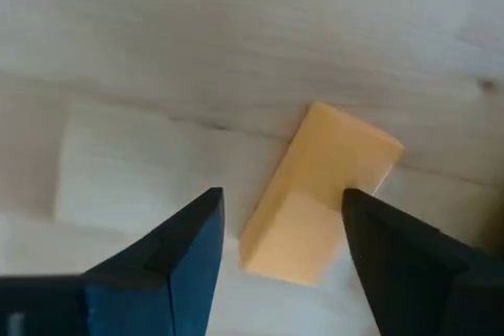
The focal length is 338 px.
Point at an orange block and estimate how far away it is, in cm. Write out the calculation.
Location: (320, 192)
Endpoints: (276, 278), (360, 119)
Apparent span = √((360 − 276)² + (278 − 119)²) = 180 px
Physical span ≈ 6.3 cm
Distance = focal length × physical span ÷ apparent span = 338 × 6.3 ÷ 180 = 11.8 cm
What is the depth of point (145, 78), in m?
0.101
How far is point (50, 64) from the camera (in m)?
0.095
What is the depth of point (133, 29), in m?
0.095
